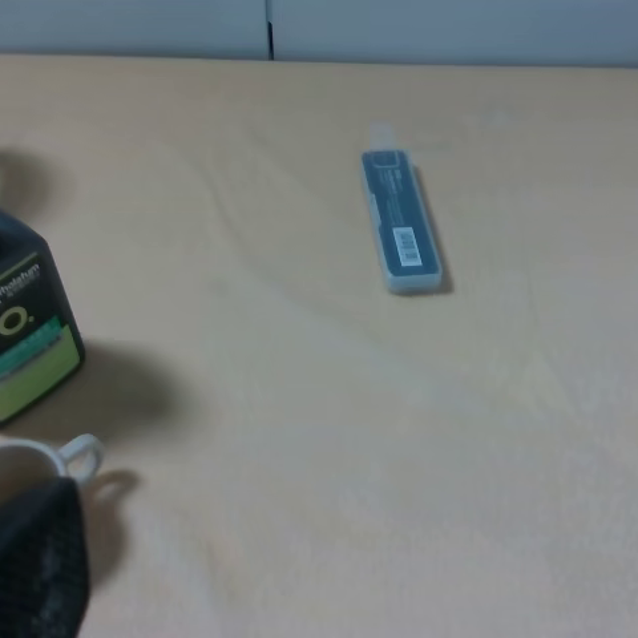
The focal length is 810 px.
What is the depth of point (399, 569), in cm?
38.7
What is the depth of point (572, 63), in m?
0.685
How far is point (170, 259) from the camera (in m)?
0.508
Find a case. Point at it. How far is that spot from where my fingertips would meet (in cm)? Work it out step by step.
Where the fingertips would meet: pixel (389, 521), depth ≈ 12.0 cm
Case: pixel (400, 219), depth ≈ 52.1 cm
Forward = object depth - fingertip depth = 52.1 - 12.0 = 40.1 cm
Right of the fingertips ≈ 1.6 cm
Down from the fingertips ≈ -9.4 cm
Distance = sqrt(forward^2 + right^2 + down^2) = sqrt(40.1^2 + 1.6^2 + (-9.4)^2) = 41.2 cm
